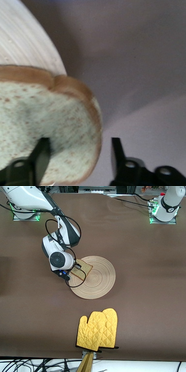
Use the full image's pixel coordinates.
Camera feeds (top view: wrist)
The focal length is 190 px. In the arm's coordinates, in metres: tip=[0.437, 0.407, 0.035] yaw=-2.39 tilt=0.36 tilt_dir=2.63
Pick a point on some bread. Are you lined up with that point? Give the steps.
Bread: at (8, 127)
Spot straight below the gripper: (81, 147)
Gap right in the image ~ -0.053 m
Gap up in the image ~ 0.031 m
Image right, in the arm's axes = (cos(yaw), sin(yaw)) = (cos(-2.39), sin(-2.39)) = (-0.731, -0.683)
Image up, in the arm's axes = (-sin(yaw), cos(yaw)) = (0.683, -0.731)
Move = gap right * image right + gap up * image up = -0.053 * (-0.731, -0.683) + 0.031 * (0.683, -0.731) = (0.060, 0.014) m
Goal = tip + move = (0.437, 0.407) + (0.060, 0.014) = (0.497, 0.421) m
Distance to move = sqrt(0.060**2 + 0.014**2) = 0.062 m
Lined up (within 0.02 m)? 0.062 >= 0.02, so no
